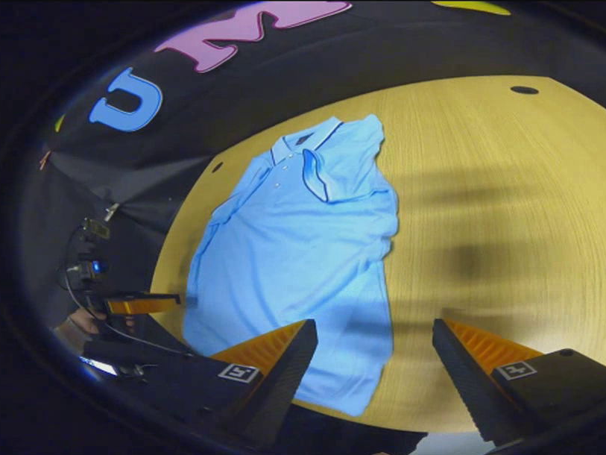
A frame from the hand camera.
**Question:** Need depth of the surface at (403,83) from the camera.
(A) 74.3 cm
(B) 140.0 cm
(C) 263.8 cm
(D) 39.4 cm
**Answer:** D

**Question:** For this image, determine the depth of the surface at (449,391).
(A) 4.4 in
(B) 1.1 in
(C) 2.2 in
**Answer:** A

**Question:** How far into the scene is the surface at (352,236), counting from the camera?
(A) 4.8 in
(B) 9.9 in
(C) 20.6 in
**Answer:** B

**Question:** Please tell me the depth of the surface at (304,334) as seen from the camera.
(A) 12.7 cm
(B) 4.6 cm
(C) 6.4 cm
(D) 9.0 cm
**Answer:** A

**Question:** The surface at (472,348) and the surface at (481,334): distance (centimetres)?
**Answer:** 2.0 cm

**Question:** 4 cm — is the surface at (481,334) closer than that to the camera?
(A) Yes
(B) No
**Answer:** B

